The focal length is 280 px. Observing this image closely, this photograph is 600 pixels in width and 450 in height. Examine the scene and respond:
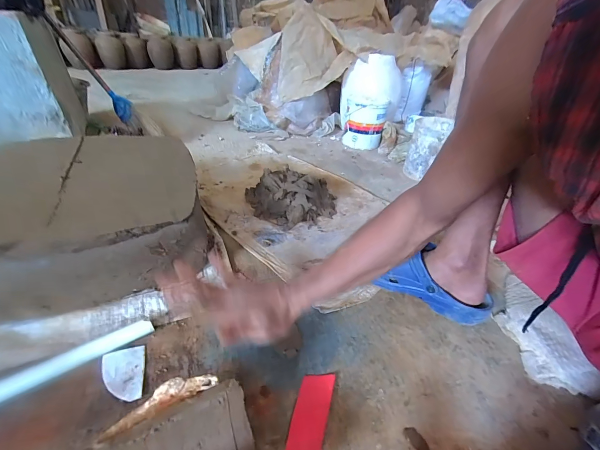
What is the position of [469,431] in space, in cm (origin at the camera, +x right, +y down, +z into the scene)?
(22.4, 27.3, 36.8)

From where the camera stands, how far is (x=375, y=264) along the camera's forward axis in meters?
0.401

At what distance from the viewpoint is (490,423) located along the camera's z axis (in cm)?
37.7

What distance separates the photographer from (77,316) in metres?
0.455

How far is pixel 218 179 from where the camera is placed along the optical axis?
2.853 ft

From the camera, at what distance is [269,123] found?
1.247 metres

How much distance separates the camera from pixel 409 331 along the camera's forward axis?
0.484 metres

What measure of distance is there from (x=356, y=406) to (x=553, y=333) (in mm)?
350

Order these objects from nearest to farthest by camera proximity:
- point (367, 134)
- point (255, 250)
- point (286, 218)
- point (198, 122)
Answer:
point (255, 250) < point (286, 218) < point (367, 134) < point (198, 122)

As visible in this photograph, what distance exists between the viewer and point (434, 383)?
1.359 feet

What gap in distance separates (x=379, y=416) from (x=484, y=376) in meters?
0.185

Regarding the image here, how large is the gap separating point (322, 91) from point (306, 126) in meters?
0.182

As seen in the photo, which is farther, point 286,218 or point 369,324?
point 286,218

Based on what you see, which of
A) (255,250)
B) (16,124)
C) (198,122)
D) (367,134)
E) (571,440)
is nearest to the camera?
(571,440)

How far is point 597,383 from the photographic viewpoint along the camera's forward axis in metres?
0.401

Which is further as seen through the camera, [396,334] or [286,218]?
[286,218]

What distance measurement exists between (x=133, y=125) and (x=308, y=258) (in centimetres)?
103.1

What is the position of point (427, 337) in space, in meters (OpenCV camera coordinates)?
(0.218, 0.192, 0.475)

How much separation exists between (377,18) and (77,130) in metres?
1.896

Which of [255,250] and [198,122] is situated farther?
[198,122]

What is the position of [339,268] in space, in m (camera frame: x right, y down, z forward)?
(0.057, 0.063, 0.403)

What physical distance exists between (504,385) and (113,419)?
21.47 inches

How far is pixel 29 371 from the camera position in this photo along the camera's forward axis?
14.78 inches
